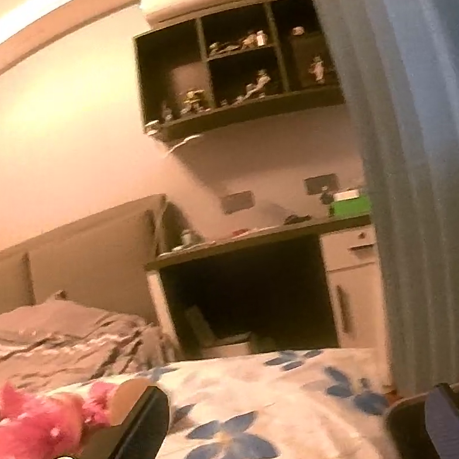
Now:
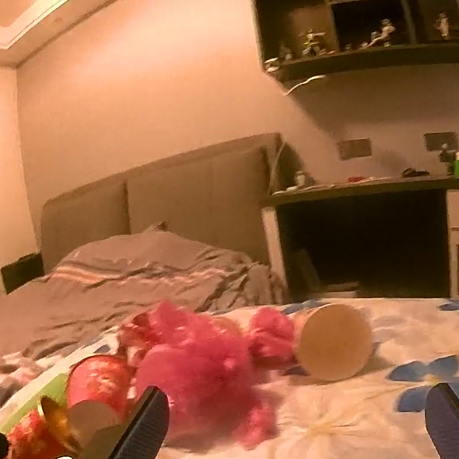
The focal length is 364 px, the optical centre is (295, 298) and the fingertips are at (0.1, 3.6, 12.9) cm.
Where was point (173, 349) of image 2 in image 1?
[12, 422]
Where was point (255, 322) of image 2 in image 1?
[89, 395]
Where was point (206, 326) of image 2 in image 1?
[38, 402]
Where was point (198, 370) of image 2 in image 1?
[31, 437]
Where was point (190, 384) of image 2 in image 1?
[25, 448]
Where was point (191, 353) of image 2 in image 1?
[24, 425]
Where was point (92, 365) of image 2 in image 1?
out of view
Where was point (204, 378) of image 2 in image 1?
[36, 444]
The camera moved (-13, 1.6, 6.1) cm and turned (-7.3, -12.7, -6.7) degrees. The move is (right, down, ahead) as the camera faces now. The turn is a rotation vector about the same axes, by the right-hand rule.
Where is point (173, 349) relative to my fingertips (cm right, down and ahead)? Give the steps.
Same point in image 1: (12, 422)
Lens distortion: too large to triangulate
Depth by eye: about 26.6 cm
Right of the camera: about -9.4 cm
Down from the camera: about 3.9 cm
Offset = (right, down, depth) - fingertips = (-9.4, 3.9, 26.6) - (0.1, 3.6, 12.9) = (-9.5, 0.3, 13.7) cm
Between the fingers? no
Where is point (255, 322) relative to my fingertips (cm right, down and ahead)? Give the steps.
Same point in image 1: (89, 395)
Lens distortion: too large to triangulate
Depth by eye: about 39.4 cm
Right of the camera = (x - centre x) * depth / focal length = (255 - 295) * 39.4 / 364 = -4.3 cm
Down from the camera = (y - centre y) * depth / focal length = (322 - 298) * 39.4 / 364 = 2.6 cm
Offset = (right, down, depth) - fingertips = (-4.3, 2.6, 39.4) - (0.1, 3.6, 12.9) = (-4.4, -1.0, 26.5) cm
Between the fingers? no
